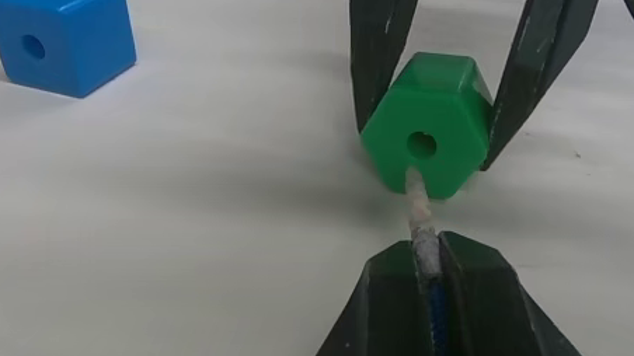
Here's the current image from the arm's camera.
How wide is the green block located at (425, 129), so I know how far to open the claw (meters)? 0.029 m.
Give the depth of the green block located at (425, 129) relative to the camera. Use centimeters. 13.2 cm.
